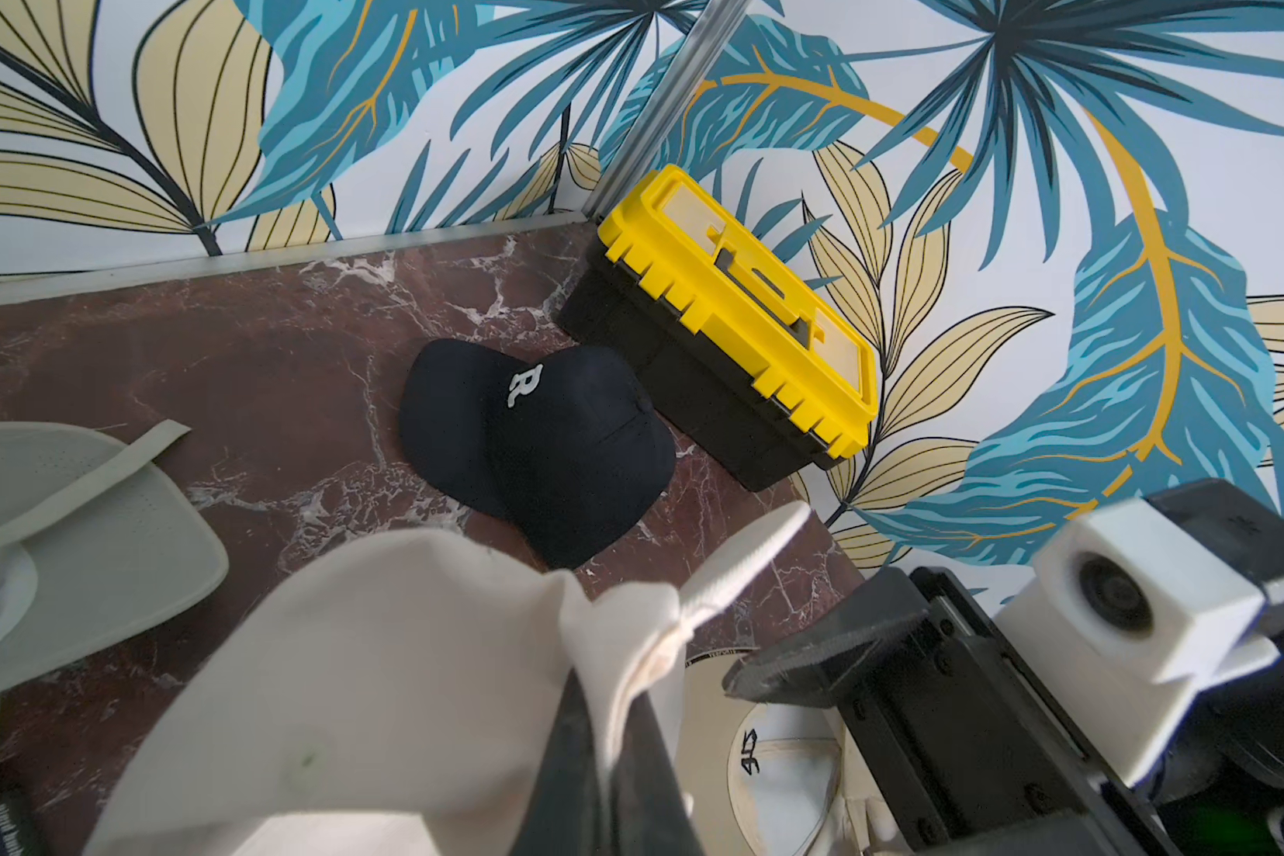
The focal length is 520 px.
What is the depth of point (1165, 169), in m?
0.479
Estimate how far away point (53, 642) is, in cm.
21.4
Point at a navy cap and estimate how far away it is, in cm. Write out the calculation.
Location: (545, 439)
Opposite edges: (422, 350), (650, 506)
Span in the image = sqrt((650 - 422)^2 + (506 - 350)^2) = 276 px
Real span ≈ 24.2 cm
Depth = focal length * real span / span in the image = 520 * 24.2 / 276 = 45.6 cm
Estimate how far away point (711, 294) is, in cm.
52.8
